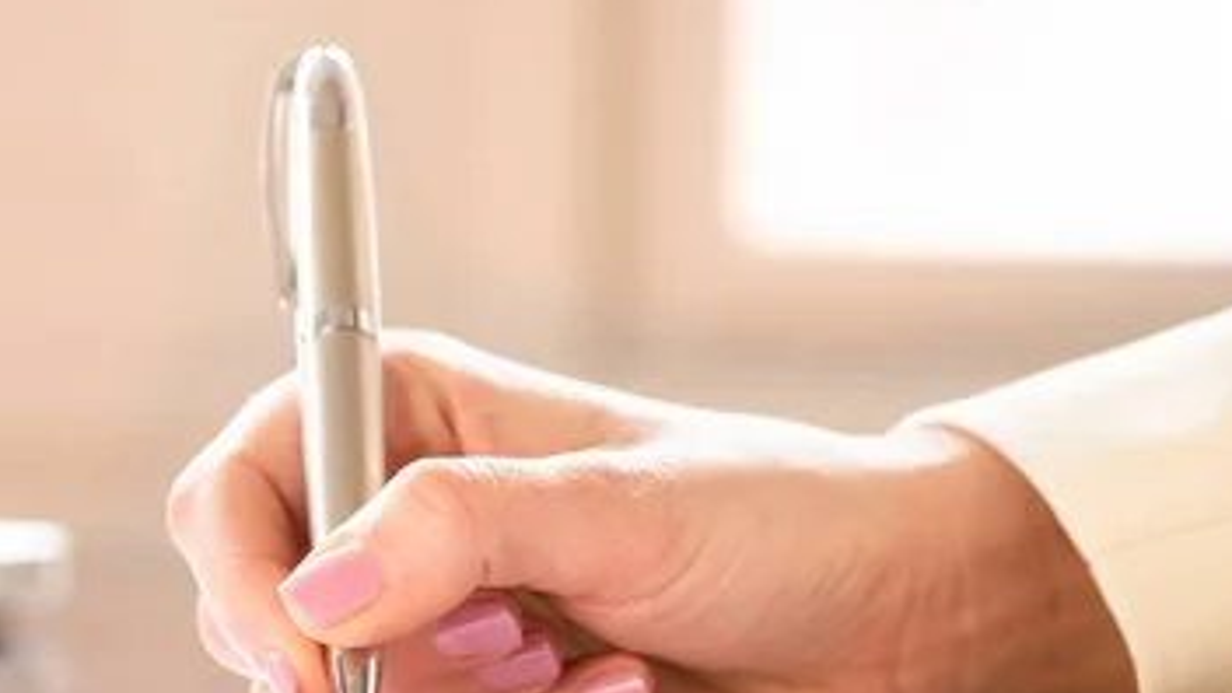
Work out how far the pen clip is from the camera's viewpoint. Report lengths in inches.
33.4 inches
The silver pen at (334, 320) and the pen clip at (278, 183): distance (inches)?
3.8 inches
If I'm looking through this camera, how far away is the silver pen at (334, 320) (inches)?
29.8 inches
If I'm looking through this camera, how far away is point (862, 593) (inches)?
31.0 inches
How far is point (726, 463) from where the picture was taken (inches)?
30.3 inches
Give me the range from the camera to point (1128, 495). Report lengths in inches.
30.3 inches
